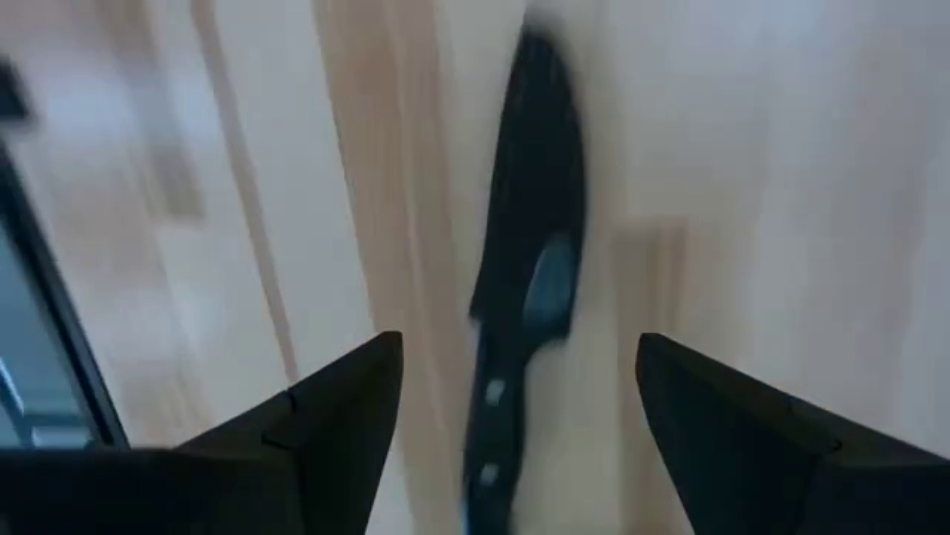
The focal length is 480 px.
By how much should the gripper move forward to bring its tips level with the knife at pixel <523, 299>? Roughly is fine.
I'd say 4 centimetres.

